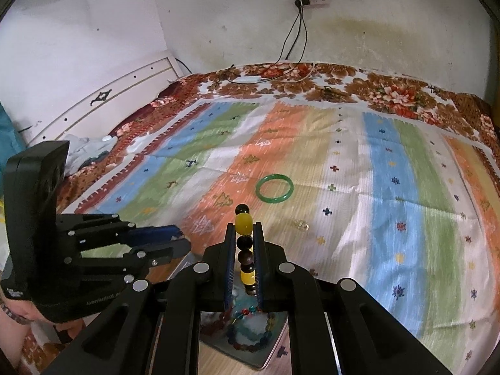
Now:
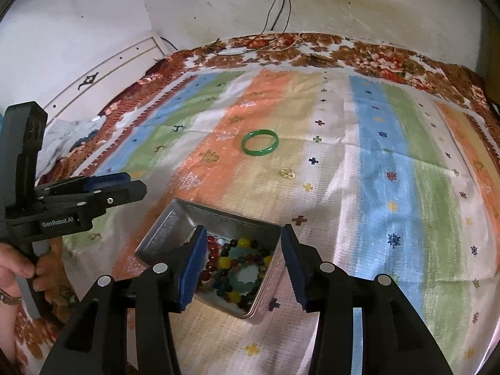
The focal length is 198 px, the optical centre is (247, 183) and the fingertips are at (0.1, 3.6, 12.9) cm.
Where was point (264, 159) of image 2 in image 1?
[278, 207]
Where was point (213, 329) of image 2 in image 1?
[222, 372]
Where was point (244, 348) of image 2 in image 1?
out of view
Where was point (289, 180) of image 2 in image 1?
[302, 232]
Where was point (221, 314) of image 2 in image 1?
[231, 359]
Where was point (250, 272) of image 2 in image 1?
[260, 321]
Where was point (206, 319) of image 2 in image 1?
[216, 363]
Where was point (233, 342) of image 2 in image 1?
out of view
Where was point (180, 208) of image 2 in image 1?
[194, 258]
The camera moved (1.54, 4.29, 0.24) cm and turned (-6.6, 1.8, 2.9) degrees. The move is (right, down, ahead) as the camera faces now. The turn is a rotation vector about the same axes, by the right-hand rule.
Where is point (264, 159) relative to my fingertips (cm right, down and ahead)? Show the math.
Match in image 1: (278, 207)
Lens distortion: small
Corrected for the turn = (278, 207) rotated by (6.6, -1.8, -2.9) degrees = (272, 183)
Disparity in y = 183 - 159 = 24 px
Pixels from centre = 183 - 183 = 0 px
Depth = (focal length × move down - pixels from centre × move ahead) / disparity = (198 × 4.29 - 0 × 0.24) / 24 = (849.42 - 0) / 24 = 849.42 / 24 = 35.4 cm
Right of the camera ≈ 3.2 cm
Down from the camera ≈ -4.4 cm
Offset = (right, down, depth) - fingertips = (3.2, -4.4, 35.4) - (0.1, 3.6, 12.9) = (3.1, -8.0, 22.5) cm
Would closing now pinch that exact spot? no
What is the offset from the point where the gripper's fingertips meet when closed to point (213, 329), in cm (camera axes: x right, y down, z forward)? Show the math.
Match in image 1: (222, 372)
Lens distortion: too large to triangulate
Depth by eye ≈ 17.3 cm
Right of the camera ≈ -3.8 cm
Down from the camera ≈ 16.2 cm
Offset = (right, down, depth) - fingertips = (-3.8, 16.2, 17.3) - (0.1, 3.6, 12.9) = (-3.9, 12.6, 4.4) cm
Would closing now pinch that exact spot? no
